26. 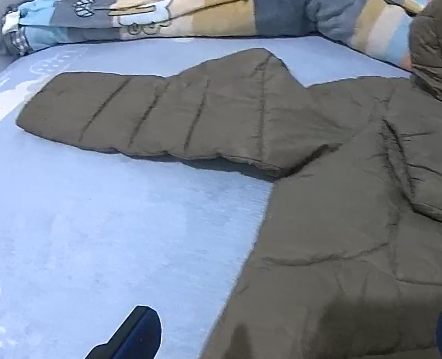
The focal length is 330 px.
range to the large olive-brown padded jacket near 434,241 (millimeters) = 186
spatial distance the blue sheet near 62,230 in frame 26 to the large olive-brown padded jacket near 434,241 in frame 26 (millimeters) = 300
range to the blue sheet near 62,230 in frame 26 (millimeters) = 267
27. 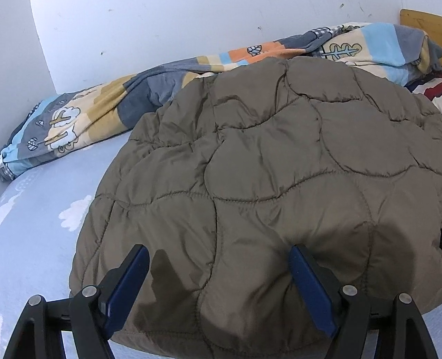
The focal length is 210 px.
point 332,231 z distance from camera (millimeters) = 99
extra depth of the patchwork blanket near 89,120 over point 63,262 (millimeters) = 256
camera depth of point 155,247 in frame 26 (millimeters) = 245
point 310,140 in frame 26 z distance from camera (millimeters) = 267
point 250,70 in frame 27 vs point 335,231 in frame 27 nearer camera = point 335,231 in frame 27
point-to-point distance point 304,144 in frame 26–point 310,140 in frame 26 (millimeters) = 8
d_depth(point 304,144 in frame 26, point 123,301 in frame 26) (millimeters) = 50
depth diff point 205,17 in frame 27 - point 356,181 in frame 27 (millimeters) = 584
